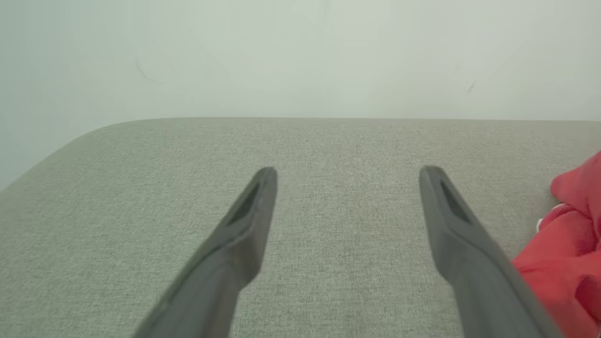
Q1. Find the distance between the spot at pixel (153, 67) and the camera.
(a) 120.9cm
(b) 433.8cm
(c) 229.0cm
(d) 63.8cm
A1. d

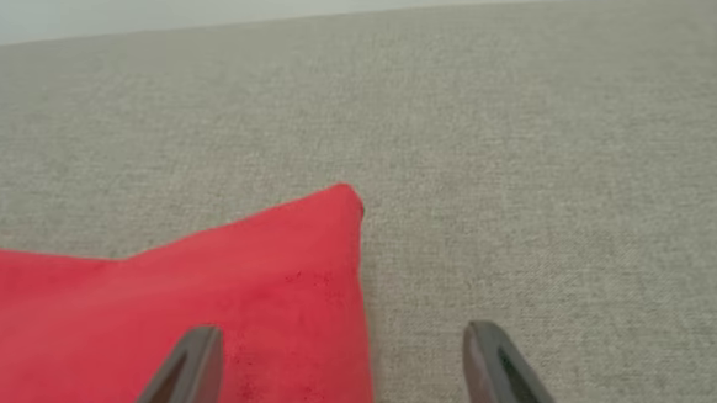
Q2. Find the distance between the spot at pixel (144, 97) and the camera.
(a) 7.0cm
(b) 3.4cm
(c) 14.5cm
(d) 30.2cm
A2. d

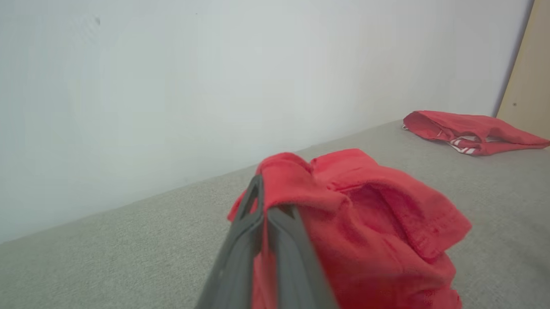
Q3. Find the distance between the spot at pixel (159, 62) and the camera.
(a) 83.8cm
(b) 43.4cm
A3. b

